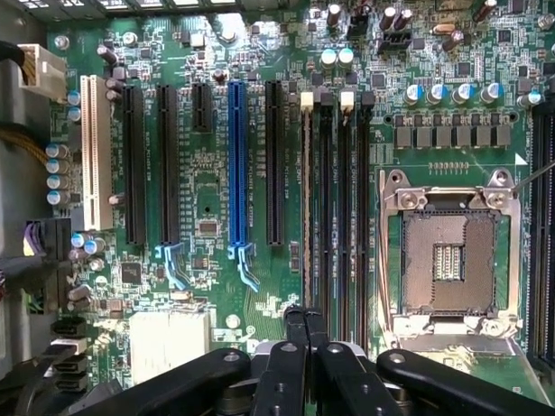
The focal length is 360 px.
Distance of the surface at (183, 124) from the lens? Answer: Approximately 20.5 centimetres.
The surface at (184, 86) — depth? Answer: Approximately 20.5 centimetres.
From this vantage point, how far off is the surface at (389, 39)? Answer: Approximately 18.8 centimetres.
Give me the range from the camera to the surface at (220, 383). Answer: Approximately 9.3 centimetres.
